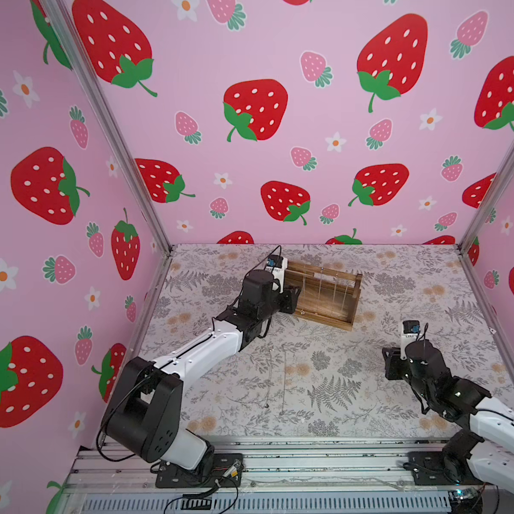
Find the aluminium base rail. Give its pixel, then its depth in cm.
(332, 474), 75.3 cm
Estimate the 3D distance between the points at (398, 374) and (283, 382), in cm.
32.9
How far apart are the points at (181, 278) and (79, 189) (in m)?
0.43
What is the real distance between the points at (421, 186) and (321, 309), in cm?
54.4
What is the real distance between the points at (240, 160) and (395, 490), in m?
1.00
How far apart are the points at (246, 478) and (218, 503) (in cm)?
7.6
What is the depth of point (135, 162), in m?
0.99
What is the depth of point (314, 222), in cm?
119.4
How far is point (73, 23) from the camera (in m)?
0.72
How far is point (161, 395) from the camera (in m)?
0.44
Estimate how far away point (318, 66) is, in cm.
80.8
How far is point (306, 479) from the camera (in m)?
0.74
